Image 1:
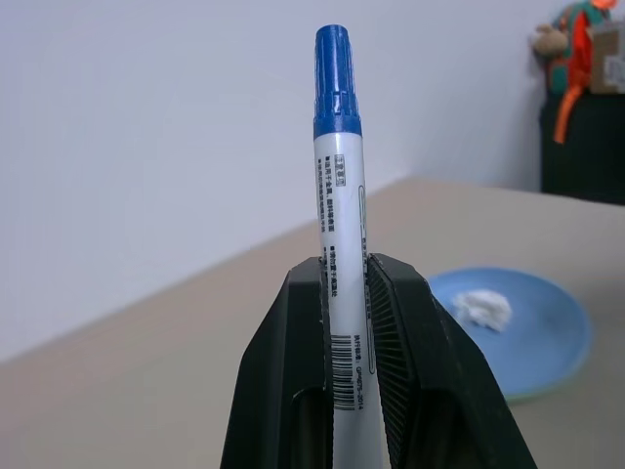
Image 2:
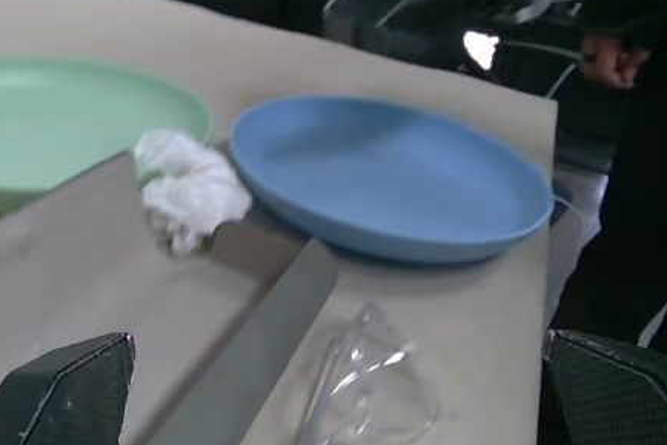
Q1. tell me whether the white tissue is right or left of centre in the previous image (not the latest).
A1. right

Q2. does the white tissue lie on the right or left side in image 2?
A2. left

